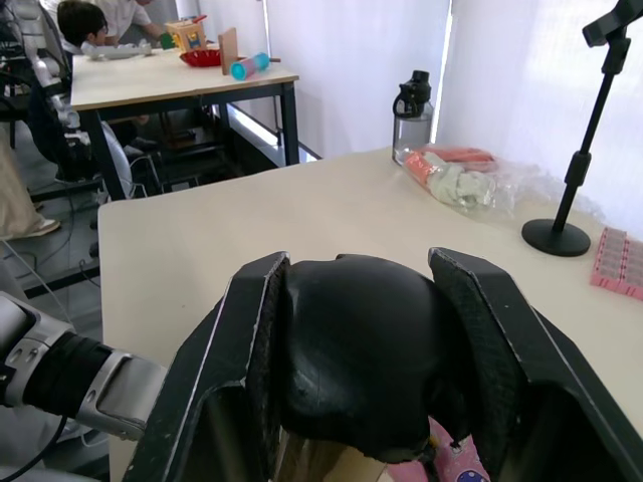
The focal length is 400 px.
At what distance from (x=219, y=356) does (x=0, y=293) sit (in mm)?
364

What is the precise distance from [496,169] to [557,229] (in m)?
0.186

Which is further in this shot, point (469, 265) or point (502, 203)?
point (502, 203)

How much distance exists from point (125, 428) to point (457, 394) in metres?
0.326

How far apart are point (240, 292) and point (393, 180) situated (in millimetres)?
785

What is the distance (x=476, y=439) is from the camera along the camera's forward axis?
0.069m

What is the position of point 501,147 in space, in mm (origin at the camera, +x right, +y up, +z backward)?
(385, 190, -839)

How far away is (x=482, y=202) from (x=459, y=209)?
42mm

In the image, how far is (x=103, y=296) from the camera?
560mm

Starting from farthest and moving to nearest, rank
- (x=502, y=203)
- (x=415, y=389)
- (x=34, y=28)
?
(x=34, y=28) → (x=502, y=203) → (x=415, y=389)

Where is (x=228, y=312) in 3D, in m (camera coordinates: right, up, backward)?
(-0.016, -0.013, -0.069)

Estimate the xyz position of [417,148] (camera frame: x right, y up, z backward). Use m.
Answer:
(0.206, 0.189, -0.851)

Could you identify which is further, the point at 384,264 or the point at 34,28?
the point at 34,28

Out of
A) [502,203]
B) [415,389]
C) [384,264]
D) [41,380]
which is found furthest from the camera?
[502,203]

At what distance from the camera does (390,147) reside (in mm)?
981

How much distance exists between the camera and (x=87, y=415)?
30.3cm

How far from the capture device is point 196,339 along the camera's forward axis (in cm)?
6.5

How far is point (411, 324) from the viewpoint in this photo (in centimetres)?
7.3

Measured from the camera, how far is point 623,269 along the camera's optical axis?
1.785 feet

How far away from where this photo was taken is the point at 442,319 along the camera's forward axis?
0.249 feet

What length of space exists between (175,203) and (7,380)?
1.741ft

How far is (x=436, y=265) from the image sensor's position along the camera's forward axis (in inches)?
3.54
